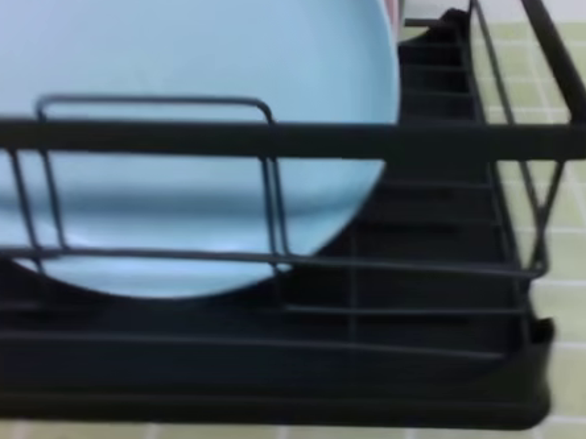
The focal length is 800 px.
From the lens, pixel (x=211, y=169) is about 12.7 inches away.
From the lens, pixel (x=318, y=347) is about 12.0 inches away.
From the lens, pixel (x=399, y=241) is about 13.9 inches away.
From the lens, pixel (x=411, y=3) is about 21.3 inches away.
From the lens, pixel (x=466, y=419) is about 11.4 inches away.
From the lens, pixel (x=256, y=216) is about 12.8 inches away.
